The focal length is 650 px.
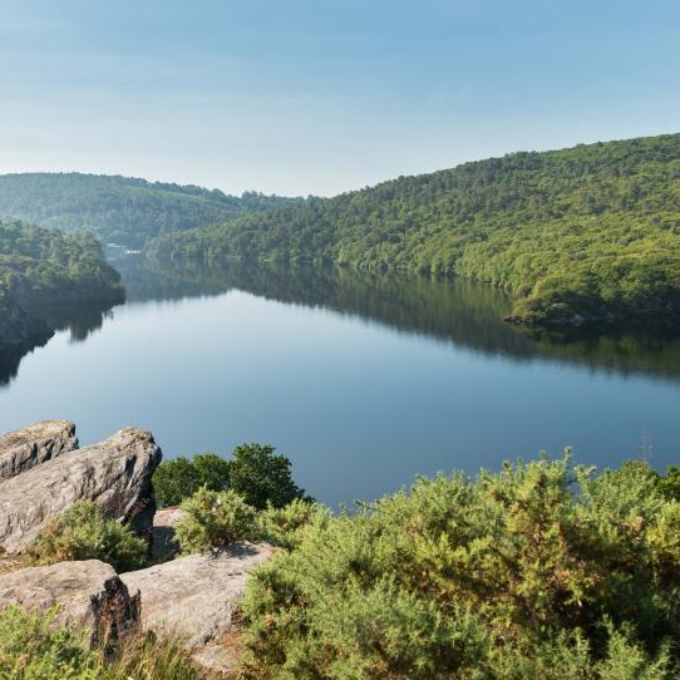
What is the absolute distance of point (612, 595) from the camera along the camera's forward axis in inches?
309

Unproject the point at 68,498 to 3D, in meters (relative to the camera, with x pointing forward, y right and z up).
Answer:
(19.33, -8.12, -4.76)

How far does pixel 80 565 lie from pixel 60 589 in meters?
1.13

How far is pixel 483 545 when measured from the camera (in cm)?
795

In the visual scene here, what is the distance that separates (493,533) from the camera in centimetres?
844

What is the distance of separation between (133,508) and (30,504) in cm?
302

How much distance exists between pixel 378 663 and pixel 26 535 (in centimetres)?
1434

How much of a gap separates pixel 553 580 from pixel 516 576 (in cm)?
47

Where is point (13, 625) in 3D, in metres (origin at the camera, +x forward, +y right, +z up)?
(6.83, -3.44, -3.01)

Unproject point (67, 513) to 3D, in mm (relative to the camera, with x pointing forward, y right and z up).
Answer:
(17588, -7425, -4736)

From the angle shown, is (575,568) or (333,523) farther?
(333,523)

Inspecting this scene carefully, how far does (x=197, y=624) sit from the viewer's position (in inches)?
466

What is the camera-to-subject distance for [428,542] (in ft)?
28.1

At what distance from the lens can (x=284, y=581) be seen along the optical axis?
422 inches

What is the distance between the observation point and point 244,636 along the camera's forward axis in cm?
1086

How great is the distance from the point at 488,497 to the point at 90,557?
11.6 metres

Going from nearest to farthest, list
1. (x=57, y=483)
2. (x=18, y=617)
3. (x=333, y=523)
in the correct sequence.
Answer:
(x=18, y=617), (x=333, y=523), (x=57, y=483)

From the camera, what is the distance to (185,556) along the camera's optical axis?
16367mm

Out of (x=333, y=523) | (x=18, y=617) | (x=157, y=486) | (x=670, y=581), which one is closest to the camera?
(x=18, y=617)

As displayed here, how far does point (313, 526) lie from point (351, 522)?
214 cm

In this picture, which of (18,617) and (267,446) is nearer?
(18,617)

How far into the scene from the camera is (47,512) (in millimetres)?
18871

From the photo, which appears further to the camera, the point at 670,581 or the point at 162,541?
the point at 162,541
